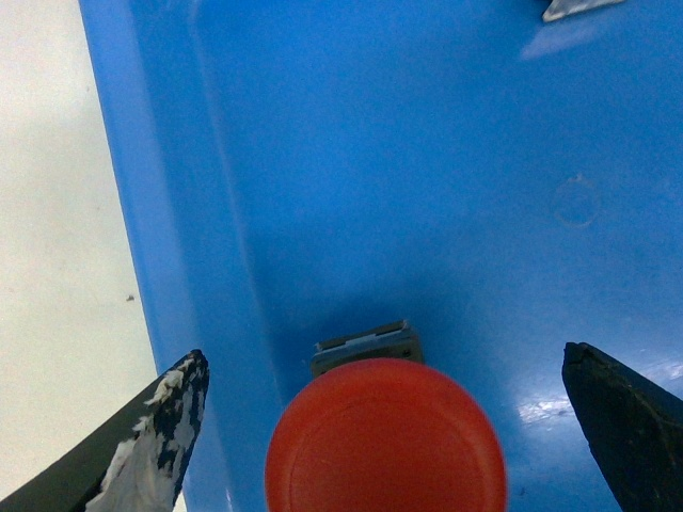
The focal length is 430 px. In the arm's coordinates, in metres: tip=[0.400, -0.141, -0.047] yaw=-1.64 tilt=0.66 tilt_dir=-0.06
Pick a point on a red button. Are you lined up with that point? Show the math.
Red button: at (386, 438)
Going straight down, the gripper lands at: (389, 364)
Gap right in the image ≈ -0.002 m
Gap up in the image ≈ -0.009 m
Image right, in the arm's axes = (cos(yaw), sin(yaw)) = (cos(-1.64), sin(-1.64)) = (-0.069, -0.998)
Image up, in the arm's axes = (-sin(yaw), cos(yaw)) = (0.998, -0.069)
Move = gap right · image right + gap up · image up = -0.002 · (-0.069, -0.998) + (-0.009) · (0.998, -0.069) = (-0.009, 0.003) m
New position = tip + move = (0.400, -0.141) + (-0.009, 0.003) = (0.391, -0.138) m
Distance to move = √((-0.009)² + 0.003²) = 0.009 m
Lined up (within 0.02 m)? 0.009 < 0.02, so yes
